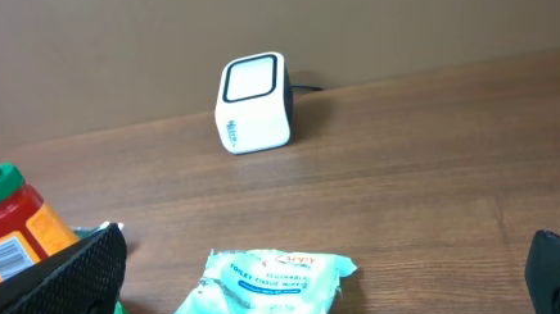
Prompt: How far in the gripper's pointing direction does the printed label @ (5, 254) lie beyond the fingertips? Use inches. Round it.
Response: Estimated 5 inches.

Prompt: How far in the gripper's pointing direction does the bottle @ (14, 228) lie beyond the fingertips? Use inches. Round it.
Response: Estimated 5 inches.

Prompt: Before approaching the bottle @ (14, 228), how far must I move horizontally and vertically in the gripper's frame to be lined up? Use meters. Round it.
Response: To line the gripper up with the bottle @ (14, 228) in its own frame, it should move 0.20 meters left and 0.12 meters down.

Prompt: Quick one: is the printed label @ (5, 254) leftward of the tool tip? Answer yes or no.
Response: Yes.

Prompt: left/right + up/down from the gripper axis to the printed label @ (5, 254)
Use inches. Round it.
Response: The gripper should go 8 inches left and 5 inches down.

